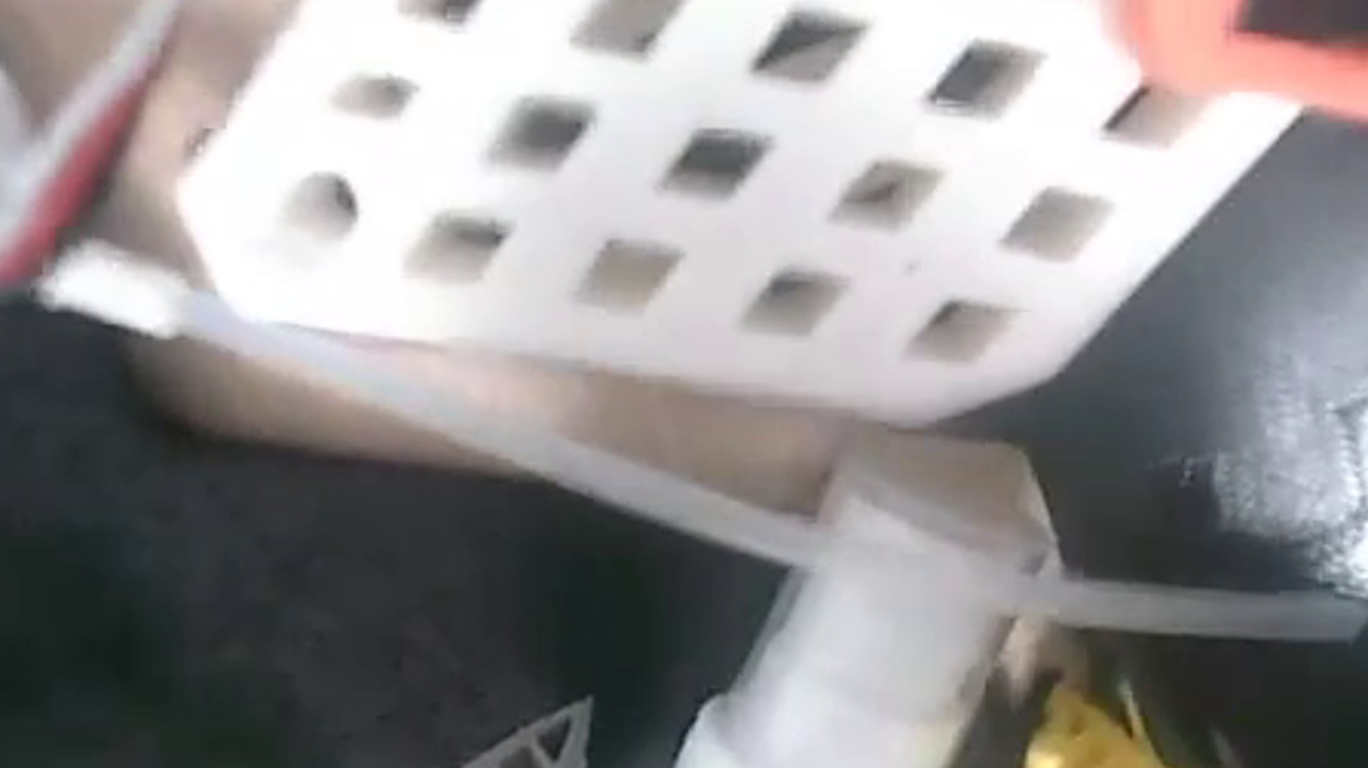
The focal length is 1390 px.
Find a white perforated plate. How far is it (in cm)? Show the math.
Position in the image: (778, 117)
Endpoints: (224, 128), (1280, 128)
Size in the image = 1280 - 224 = 1056 px
True size ≈ 7.1 cm
Distance from the camera = focal length * true size / size in the image = 1390 * 7.1 / 1056 = 9.3 cm
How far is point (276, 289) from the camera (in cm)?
9.9
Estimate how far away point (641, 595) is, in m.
0.126
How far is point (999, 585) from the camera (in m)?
0.113
